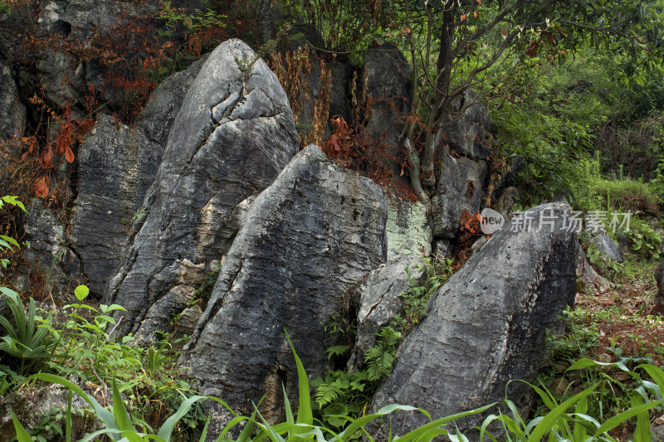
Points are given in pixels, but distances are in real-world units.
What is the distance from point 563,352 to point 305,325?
2415 mm

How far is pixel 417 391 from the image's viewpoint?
163 inches

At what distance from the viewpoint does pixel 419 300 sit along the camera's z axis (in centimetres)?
468

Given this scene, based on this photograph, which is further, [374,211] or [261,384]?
[374,211]

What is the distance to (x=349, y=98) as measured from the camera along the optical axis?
29.7 feet

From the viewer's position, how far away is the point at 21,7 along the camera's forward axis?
297 inches

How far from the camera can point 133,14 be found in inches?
319

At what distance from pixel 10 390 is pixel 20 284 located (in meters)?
3.73

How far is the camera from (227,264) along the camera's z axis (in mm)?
4922

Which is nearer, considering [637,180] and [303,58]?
[303,58]

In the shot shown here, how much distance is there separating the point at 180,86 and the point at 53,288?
357 centimetres

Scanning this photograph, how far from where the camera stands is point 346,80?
30.1ft

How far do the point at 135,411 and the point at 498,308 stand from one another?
2.95 meters

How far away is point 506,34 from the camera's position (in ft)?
26.0

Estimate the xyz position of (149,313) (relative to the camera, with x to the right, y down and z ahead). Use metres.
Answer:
(-1.89, 0.96, 5.13)

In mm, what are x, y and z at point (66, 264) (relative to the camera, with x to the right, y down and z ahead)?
(-3581, 594, 6680)

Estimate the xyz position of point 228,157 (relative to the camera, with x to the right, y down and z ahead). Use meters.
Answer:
(-1.19, -0.74, 5.70)

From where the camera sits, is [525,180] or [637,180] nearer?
[525,180]

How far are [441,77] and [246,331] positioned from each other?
590 cm

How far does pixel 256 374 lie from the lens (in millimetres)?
4672

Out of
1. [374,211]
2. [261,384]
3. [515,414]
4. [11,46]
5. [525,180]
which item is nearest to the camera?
[515,414]

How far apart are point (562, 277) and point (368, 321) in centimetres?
180

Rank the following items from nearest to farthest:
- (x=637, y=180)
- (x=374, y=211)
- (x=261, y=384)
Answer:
(x=261, y=384) → (x=374, y=211) → (x=637, y=180)
